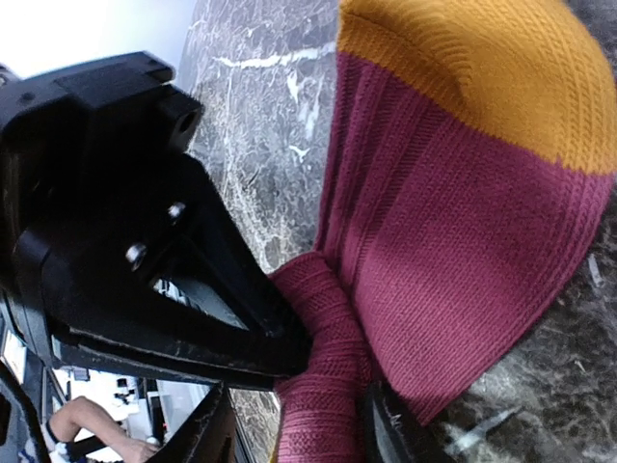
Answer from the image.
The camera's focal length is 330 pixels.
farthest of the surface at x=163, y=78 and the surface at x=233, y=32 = surface at x=233, y=32
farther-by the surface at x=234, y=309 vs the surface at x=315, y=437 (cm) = 2.9
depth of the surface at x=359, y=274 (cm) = 9.6
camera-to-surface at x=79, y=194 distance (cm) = 7.2
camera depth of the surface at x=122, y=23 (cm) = 45.5
